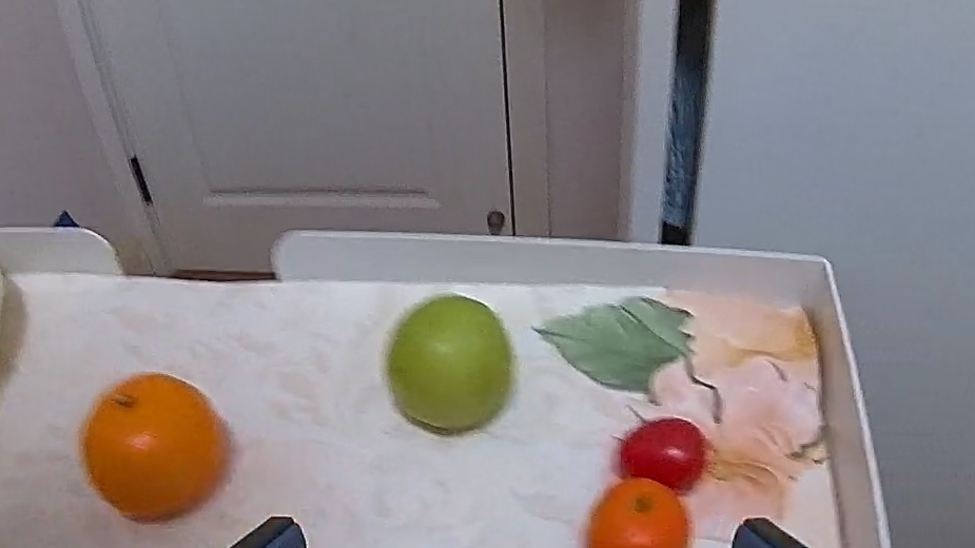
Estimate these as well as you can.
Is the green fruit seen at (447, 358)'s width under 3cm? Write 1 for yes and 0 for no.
0
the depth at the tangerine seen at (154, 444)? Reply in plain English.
The tangerine seen at (154, 444) has a depth from the camera of 28.1cm.
